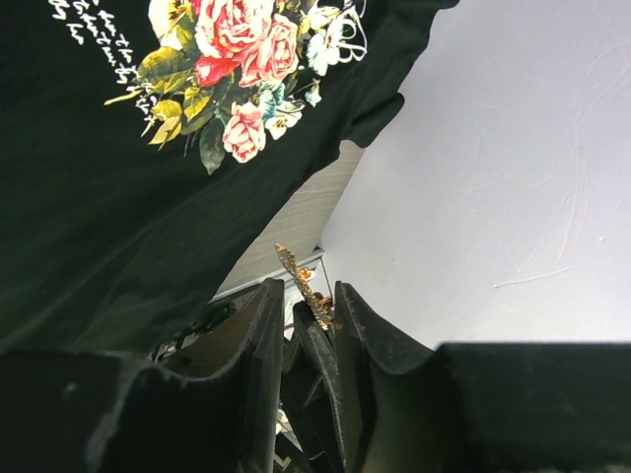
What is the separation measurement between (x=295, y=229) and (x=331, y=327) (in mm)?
450

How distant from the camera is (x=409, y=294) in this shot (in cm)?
72.9

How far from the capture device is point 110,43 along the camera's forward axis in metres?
0.22

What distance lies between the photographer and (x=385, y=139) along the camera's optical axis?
2.251 feet

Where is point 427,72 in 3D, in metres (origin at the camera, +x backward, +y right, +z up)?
(-0.637, 0.183, 0.275)

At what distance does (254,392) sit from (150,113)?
9.74 inches

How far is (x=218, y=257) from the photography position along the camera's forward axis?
0.46 m

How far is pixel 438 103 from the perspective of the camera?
639mm

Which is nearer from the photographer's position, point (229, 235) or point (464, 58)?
point (229, 235)

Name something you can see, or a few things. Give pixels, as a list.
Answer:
- thin gold brooch (300, 278)

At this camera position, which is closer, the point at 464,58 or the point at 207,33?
the point at 207,33

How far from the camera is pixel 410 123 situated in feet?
2.18

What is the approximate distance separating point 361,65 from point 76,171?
1.139 ft

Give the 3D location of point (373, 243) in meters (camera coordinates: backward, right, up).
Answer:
(-0.740, 0.108, -0.010)

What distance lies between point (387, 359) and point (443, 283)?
660 mm

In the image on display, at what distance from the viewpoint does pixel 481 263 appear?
2.159 ft

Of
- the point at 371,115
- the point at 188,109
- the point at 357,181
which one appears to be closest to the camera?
the point at 188,109

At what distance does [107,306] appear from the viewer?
33.6 cm
